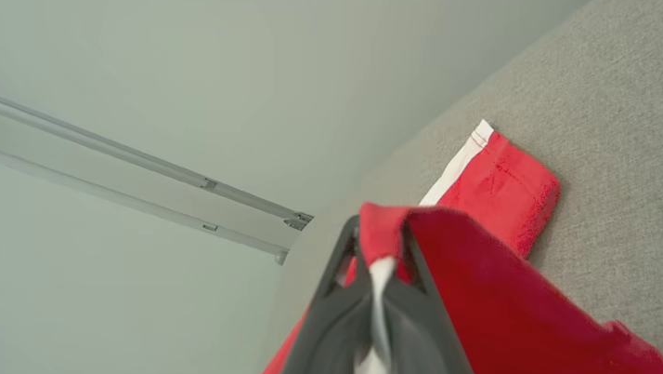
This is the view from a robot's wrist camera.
Estimate the camera's range to the surface at column 257, row 29. Give it in cm. Number only.
Answer:
74.2
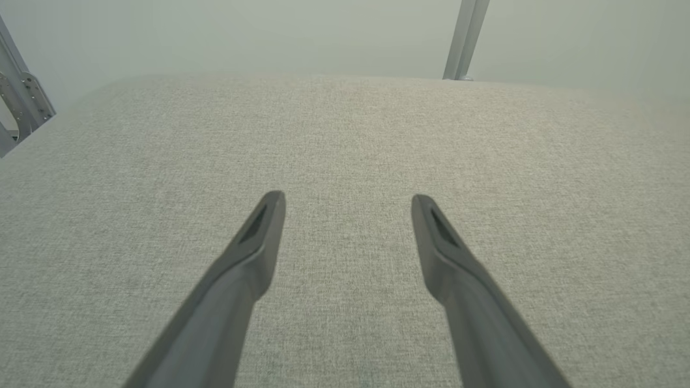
Estimate the camera's range to the surface at column 96, row 269. Give it in cm. Number only.
Answer:
18.6
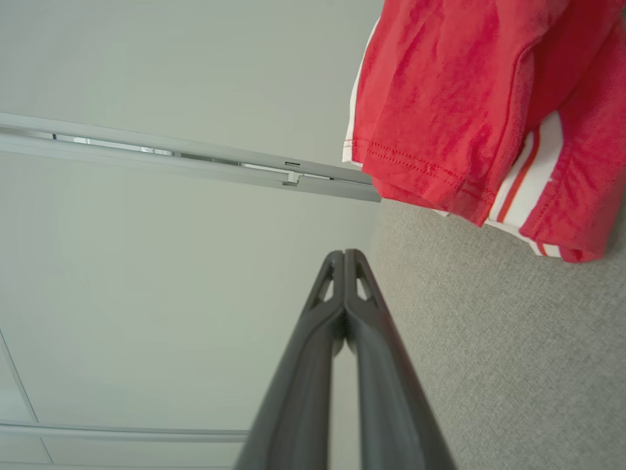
Estimate the camera's range to the surface at column 497, row 290. Give it in cm. Number only.
Answer:
16.3
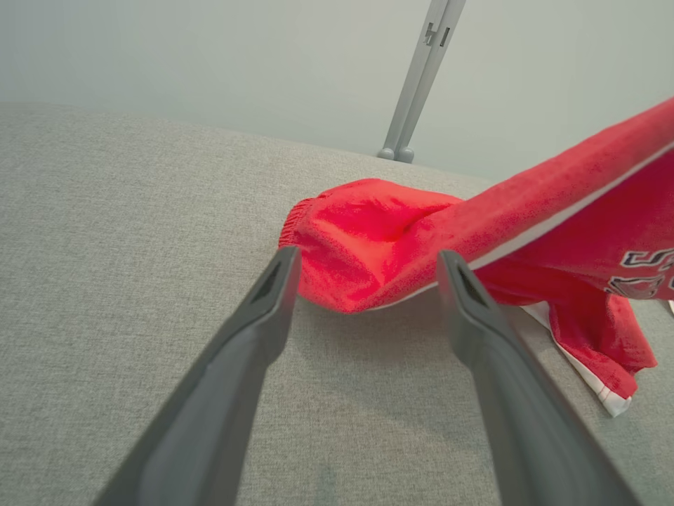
Estimate the camera's range to the surface at column 475, row 71. Give it in cm. Number only.
Answer:
65.7
